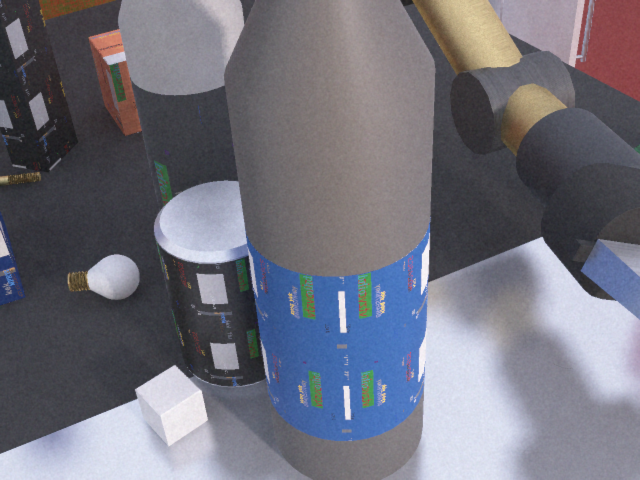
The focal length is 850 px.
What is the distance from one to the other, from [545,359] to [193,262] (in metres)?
0.230

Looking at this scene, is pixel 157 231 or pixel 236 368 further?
pixel 236 368

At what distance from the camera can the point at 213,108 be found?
522 millimetres

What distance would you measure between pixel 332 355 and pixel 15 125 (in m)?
0.424

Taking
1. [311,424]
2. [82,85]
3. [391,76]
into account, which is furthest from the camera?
[82,85]

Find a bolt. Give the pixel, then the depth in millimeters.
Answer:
(20, 178), 706 millimeters

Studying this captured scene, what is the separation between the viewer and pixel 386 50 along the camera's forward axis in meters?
0.321

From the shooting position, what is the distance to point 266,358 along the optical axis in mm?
439

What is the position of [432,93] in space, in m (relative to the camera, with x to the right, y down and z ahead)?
(0.046, -0.060, 0.346)

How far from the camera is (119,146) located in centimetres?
75.1

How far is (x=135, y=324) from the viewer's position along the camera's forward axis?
57.5 centimetres

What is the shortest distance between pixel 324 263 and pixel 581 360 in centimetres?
23.9

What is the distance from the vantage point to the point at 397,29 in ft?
1.067

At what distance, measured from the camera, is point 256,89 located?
1.074ft

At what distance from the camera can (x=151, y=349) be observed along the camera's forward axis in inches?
21.91

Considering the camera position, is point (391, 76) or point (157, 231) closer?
point (391, 76)

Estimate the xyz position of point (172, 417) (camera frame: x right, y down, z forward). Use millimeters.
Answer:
(-84, 101, 483)

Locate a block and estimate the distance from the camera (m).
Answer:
[171, 405], 0.482 m

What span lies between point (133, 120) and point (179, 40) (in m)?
0.282
